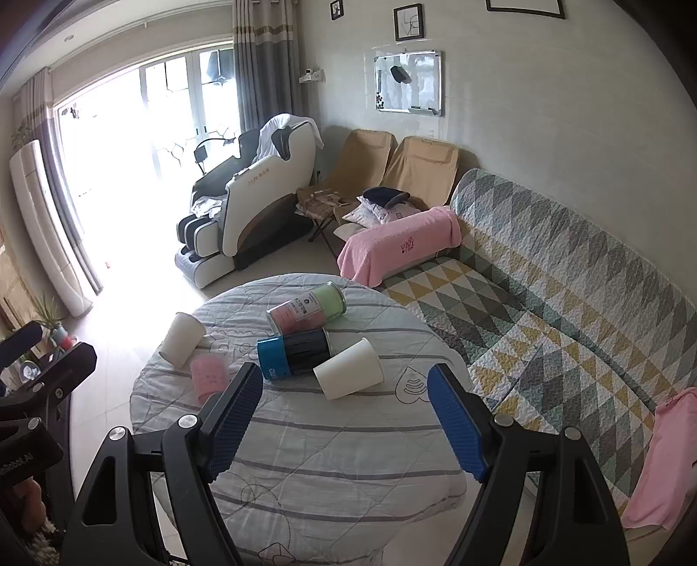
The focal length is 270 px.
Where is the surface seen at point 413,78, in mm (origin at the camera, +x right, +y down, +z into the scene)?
(432, -1362, 1205)

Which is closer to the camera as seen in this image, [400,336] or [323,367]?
[323,367]

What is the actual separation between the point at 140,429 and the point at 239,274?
1683mm

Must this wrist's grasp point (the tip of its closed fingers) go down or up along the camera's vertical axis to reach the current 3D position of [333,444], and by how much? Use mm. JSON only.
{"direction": "down", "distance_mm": 159}

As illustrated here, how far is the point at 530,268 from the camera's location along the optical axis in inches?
37.59

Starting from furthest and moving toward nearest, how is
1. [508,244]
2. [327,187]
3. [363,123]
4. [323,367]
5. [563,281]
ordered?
[327,187], [363,123], [508,244], [563,281], [323,367]

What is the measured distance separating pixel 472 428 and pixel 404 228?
3.583 ft

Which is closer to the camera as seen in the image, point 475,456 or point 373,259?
point 475,456

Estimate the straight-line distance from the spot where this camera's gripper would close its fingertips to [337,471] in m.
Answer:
0.247

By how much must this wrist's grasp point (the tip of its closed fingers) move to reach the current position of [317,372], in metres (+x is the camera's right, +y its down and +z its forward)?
(-0.037, 0.064, 0.228)

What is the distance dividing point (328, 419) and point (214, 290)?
66.56 inches

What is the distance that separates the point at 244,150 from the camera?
2.003 meters

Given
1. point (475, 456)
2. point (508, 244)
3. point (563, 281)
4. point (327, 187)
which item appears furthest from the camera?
point (327, 187)

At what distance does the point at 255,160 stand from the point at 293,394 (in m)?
2.248

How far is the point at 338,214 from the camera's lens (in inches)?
62.73

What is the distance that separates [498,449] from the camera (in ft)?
0.207

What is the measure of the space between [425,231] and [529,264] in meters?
0.496

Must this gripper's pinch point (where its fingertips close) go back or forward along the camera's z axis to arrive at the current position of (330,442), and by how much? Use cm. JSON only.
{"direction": "forward", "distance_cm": 19.6}

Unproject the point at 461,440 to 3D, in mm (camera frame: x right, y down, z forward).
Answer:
(42, 50, 79)

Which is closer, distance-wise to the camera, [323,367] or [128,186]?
[323,367]

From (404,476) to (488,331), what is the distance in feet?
2.592

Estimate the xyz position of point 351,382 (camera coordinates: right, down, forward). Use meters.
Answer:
(0.011, 0.114, 0.354)

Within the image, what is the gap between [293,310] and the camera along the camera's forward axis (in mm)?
442

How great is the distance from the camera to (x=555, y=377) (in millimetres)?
693

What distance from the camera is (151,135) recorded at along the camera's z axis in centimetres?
175.1

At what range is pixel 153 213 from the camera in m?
2.220

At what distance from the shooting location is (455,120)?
3.833 ft
